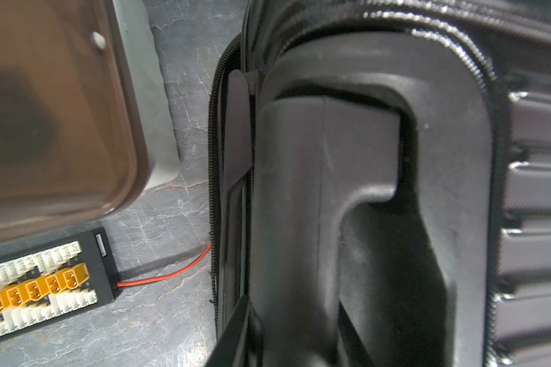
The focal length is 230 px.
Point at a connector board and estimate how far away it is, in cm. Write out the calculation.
Pixel: (13, 295)
Edge pixels: (16, 254), (38, 325)
Apparent size = sqrt((38 - 16)**2 + (325 - 254)**2) = 74 px
Physical size ~ 6.3 cm
Depth = focal length * physical size / apparent size = 230 * 6.3 / 74 = 19.6 cm
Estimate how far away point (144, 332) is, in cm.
24.0
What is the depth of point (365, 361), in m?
0.065
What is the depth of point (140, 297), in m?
0.238
